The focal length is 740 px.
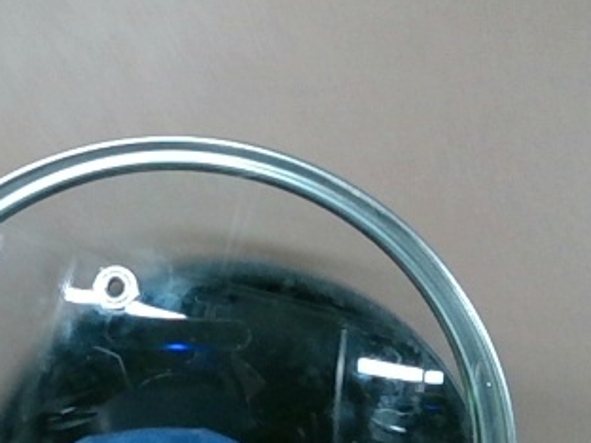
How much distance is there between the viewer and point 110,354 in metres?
0.185

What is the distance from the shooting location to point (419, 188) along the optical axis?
1.069ft

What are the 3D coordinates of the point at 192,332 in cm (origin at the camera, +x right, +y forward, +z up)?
(-2.7, 19.0, -2.9)

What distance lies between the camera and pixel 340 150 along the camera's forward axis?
0.320 m

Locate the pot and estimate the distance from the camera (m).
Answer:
(243,347), 0.192 m

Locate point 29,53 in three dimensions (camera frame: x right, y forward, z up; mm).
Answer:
(-113, 300, 71)

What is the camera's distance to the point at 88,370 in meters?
0.183

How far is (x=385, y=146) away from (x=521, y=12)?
0.083 m

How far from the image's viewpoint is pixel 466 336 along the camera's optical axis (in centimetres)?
20.5

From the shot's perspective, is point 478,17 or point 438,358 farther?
point 478,17

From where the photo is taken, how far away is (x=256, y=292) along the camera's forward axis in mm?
198

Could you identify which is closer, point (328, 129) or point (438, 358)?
point (438, 358)

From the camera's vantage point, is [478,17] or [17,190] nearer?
[17,190]

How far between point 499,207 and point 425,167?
3.7 cm

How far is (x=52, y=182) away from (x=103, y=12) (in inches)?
5.54

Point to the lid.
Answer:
[165, 237]

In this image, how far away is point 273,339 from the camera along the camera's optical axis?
0.194 m

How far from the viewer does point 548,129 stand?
33.3cm

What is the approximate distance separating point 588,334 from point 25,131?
26.1 centimetres
